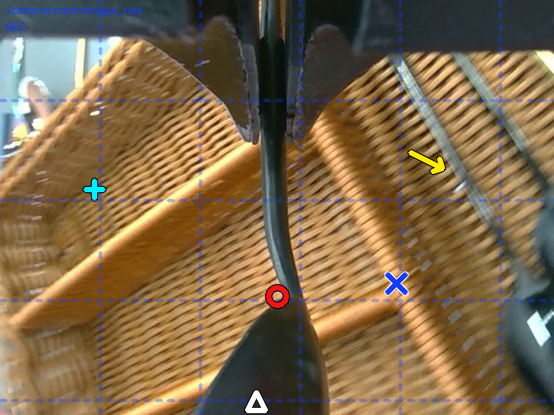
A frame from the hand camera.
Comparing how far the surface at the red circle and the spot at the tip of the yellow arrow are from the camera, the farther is the surface at the red circle.
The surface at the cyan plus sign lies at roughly 351 millimeters from the camera.
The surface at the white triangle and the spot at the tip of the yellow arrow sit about 157 millimeters from each other.
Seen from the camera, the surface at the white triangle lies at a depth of 84 millimeters.
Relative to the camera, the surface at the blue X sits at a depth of 164 millimeters.
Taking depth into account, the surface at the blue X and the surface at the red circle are 103 millimeters apart.
